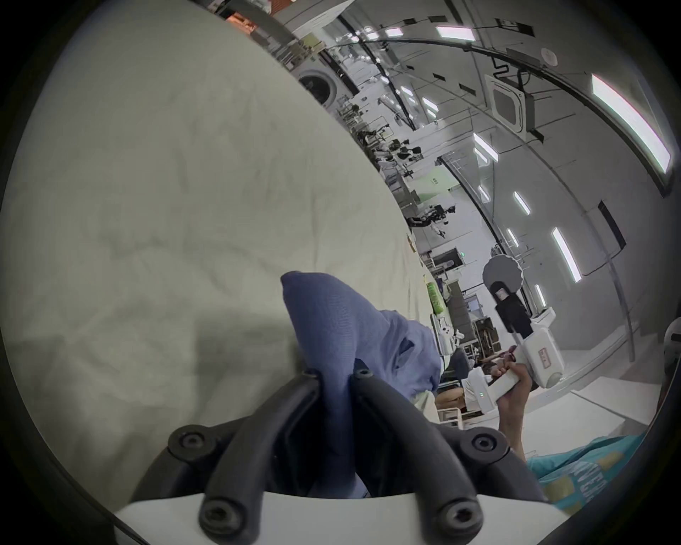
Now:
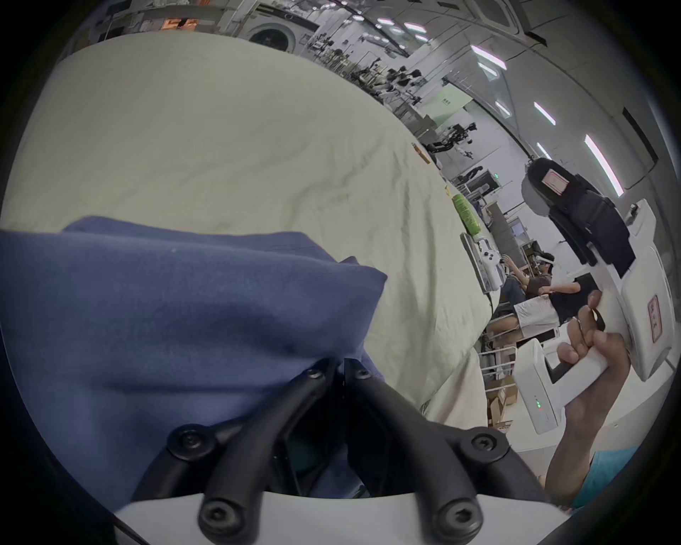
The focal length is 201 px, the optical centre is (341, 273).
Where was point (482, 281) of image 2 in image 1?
[439, 348]
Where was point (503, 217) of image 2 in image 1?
[461, 295]
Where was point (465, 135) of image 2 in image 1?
[443, 216]
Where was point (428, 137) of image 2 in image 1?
[410, 210]
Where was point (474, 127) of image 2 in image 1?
[453, 210]
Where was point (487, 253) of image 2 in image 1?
[445, 328]
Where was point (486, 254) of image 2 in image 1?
[444, 329]
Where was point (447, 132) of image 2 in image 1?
[428, 210]
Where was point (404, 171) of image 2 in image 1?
[407, 273]
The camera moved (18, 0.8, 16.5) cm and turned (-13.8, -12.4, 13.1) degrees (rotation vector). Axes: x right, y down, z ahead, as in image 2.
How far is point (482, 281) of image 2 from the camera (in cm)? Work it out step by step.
Same point in image 1: (439, 348)
Lens distortion: too large to triangulate
Depth by eye ≈ 39.6 cm
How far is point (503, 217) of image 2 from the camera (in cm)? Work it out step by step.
Same point in image 1: (461, 295)
Lens distortion: too large to triangulate
Depth by eye ≈ 246.1 cm
